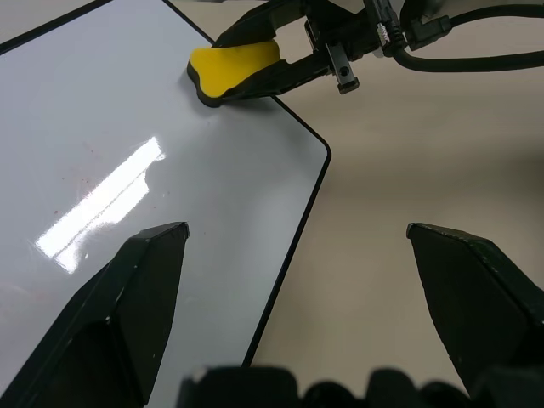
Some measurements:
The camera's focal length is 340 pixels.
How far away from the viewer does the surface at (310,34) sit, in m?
0.198
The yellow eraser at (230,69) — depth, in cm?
20.1
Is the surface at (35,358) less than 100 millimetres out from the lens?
Yes.
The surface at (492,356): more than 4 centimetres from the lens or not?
Yes.
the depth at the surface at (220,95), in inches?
7.8
